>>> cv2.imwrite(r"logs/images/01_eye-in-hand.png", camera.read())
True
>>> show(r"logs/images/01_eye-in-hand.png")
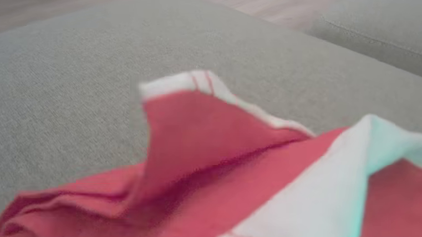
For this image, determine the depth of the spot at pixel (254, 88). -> 22.7 centimeters
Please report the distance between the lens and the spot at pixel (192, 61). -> 26.4 centimeters
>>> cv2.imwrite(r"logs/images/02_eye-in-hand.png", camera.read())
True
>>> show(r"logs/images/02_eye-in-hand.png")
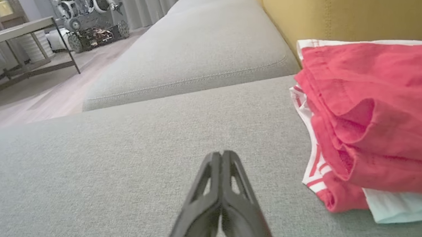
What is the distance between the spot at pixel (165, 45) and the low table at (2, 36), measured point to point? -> 169.2 centimeters
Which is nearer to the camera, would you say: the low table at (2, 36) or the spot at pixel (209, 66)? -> the spot at pixel (209, 66)
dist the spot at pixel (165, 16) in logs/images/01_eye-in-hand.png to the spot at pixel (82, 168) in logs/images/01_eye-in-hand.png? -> 26.3 centimeters
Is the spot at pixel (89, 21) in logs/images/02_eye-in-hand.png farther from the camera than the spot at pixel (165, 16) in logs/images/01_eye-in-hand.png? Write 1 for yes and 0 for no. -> 1
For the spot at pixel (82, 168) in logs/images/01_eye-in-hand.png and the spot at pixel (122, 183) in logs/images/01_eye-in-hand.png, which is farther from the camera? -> the spot at pixel (82, 168) in logs/images/01_eye-in-hand.png
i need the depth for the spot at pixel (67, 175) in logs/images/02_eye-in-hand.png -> 30.5 centimeters
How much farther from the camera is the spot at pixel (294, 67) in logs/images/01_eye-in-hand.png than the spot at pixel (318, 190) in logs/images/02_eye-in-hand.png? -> 5.8 centimeters
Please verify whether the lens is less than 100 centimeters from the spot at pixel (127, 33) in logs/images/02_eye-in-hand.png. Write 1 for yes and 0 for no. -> 0
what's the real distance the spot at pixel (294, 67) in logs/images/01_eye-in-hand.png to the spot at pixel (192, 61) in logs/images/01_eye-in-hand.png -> 9.6 centimeters
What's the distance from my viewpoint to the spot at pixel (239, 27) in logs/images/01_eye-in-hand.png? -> 34.6 centimeters
